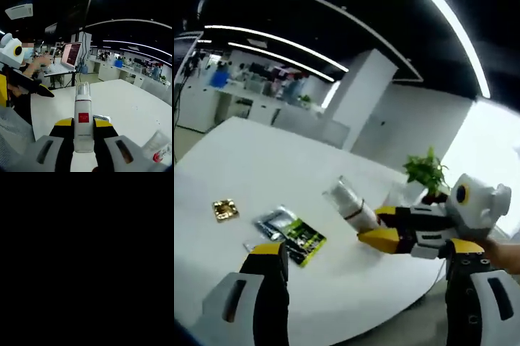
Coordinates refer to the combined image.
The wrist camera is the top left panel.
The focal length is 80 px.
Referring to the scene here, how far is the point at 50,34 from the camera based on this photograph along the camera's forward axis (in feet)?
3.574

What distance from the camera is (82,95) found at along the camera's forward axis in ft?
0.418

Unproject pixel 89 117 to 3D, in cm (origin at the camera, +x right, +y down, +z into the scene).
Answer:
(0.6, 4.6, 10.3)

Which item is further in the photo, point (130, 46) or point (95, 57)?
point (130, 46)

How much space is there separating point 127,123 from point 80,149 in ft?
1.129

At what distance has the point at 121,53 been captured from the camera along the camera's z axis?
490.0 centimetres

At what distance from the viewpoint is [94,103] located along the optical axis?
1.511 feet

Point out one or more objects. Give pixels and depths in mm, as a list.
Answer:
- table [131, 103]: 483 mm
- white bottle [83, 121]: 97 mm

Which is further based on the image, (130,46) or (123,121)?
(130,46)

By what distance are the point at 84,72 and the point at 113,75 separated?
1.506 metres

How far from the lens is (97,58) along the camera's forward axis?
3990 millimetres

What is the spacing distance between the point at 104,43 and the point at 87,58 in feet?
8.119

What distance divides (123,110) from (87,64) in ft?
11.289

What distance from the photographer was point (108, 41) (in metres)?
4.663

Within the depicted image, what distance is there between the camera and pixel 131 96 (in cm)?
59.2

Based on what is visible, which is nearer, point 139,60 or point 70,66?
point 70,66

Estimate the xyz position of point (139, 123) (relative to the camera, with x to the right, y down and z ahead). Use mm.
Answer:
(298, 211, 303)

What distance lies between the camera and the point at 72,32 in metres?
0.427
